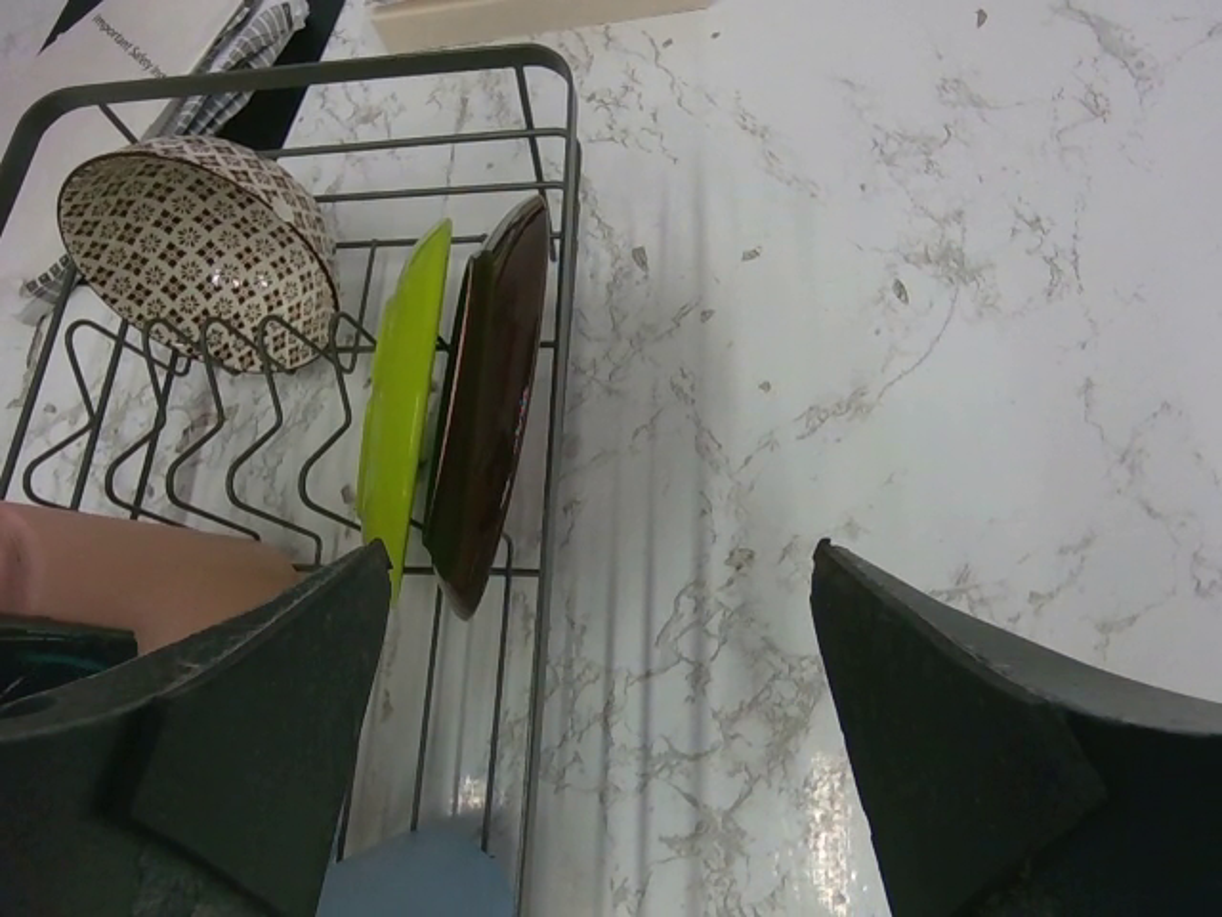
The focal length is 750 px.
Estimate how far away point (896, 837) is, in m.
0.11
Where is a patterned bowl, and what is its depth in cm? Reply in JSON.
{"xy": [188, 230], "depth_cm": 35.9}
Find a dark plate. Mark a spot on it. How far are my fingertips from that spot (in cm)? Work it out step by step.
Where the fingertips would meet: pixel (598, 565), depth ≈ 14.9 cm
Dark plate: pixel (489, 373), depth ≈ 22.2 cm
Ahead = object depth - fingertip depth = 22.2 - 14.9 = 7.3 cm
Right of the fingertips ≈ -3.3 cm
Down from the fingertips ≈ -4.7 cm
Total distance = √(ahead² + right² + down²) = √(7.3² + (-3.3)² + (-4.7)²) = 9.3 cm
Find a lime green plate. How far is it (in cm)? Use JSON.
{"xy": [396, 409], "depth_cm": 23.0}
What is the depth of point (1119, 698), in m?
0.07
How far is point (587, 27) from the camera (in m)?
0.44
